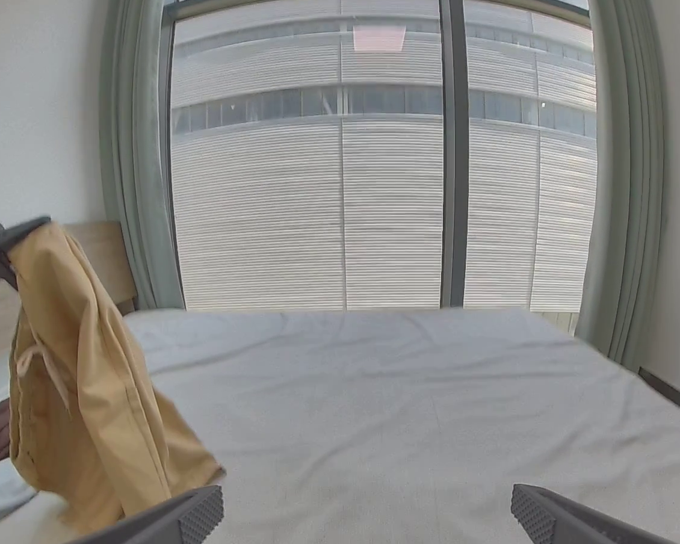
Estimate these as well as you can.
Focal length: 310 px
What is the depth value of the surface at column 272, row 176? Use a full sentence.
Answer: The depth at the surface at column 272, row 176 is 1.52 meters.
Which one is deeper in the image, the surface at column 119, row 340 or the surface at column 162, row 203? Use a full sentence.
Answer: Ranking the surface at column 162, row 203 and the surface at column 119, row 340 by depth, the farther comes out as the surface at column 162, row 203.
Work out how far the surface at column 461, row 340 is from the camera's viewpoint. Use a full sentence.
Answer: The z-distance from the camera to the surface at column 461, row 340 is 0.95 meters.
Estimate how far from the lens the surface at column 526, row 218 is. Use a full sentence.
Answer: Relative to the camera, the surface at column 526, row 218 sits at a depth of 1.35 meters.
Depth check: is the surface at column 469, row 427 in front of the surface at column 144, row 271 from the camera's point of view?
Answer: Yes.
